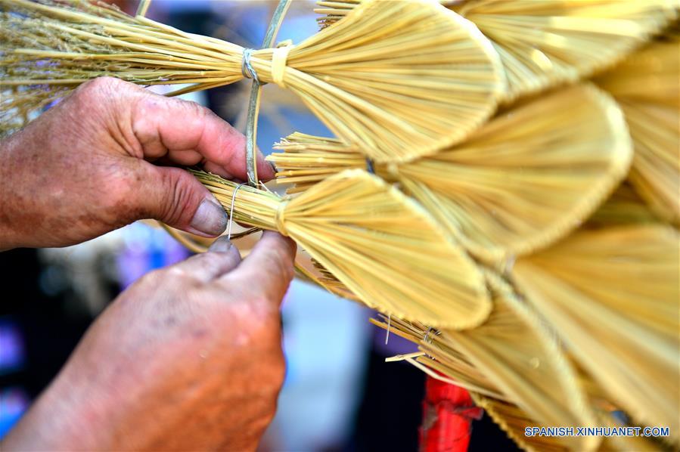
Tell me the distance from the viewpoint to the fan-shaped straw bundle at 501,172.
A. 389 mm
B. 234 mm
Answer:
A
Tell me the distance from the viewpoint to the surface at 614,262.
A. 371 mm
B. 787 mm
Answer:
A
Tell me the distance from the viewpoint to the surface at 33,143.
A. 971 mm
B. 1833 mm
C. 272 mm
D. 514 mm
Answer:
D
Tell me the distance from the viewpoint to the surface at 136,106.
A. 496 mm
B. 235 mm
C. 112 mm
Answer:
A
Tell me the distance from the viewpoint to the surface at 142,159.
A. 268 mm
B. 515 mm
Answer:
B
